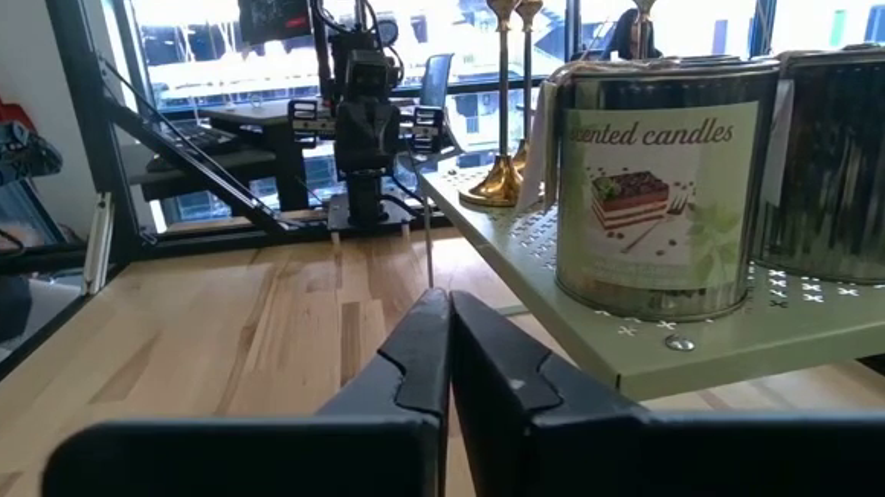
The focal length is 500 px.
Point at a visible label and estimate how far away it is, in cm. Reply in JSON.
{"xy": [658, 162], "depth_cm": 17.1}
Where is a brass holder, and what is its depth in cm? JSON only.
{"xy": [495, 192], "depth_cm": 36.0}
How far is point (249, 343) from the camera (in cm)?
49.1
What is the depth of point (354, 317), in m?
0.53
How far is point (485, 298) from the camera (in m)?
0.54
